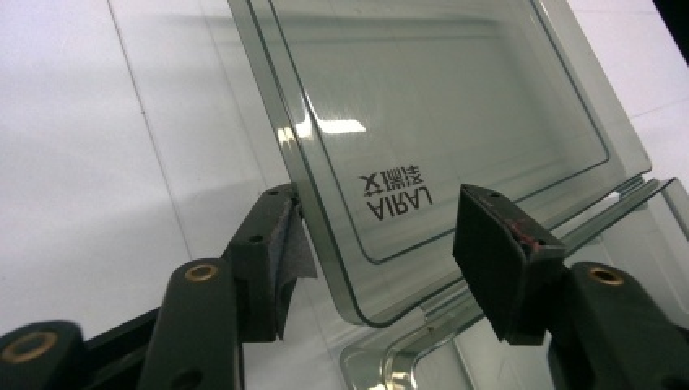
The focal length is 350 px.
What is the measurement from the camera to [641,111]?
0.288 m

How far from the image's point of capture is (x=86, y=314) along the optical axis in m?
0.091

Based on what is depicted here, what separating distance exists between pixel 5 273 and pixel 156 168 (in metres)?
0.044

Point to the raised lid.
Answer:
(423, 122)

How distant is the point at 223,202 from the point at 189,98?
3.9 centimetres

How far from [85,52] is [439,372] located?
6.41 inches

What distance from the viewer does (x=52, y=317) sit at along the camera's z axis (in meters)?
0.087

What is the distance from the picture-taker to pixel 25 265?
8.8cm

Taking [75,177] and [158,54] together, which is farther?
[158,54]

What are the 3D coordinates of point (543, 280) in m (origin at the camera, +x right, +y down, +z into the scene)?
(0.039, 0.017, 0.069)

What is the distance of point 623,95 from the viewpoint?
283mm

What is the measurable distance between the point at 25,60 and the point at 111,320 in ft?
0.265

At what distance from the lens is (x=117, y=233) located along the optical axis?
10.0 cm

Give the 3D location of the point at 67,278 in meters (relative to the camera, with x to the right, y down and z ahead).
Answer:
(-0.073, 0.022, 0.091)

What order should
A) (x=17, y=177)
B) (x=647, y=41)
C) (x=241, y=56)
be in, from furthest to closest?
1. (x=647, y=41)
2. (x=241, y=56)
3. (x=17, y=177)

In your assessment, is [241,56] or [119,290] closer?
[119,290]

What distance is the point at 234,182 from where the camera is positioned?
0.120 m

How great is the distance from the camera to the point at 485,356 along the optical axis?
14.1 cm
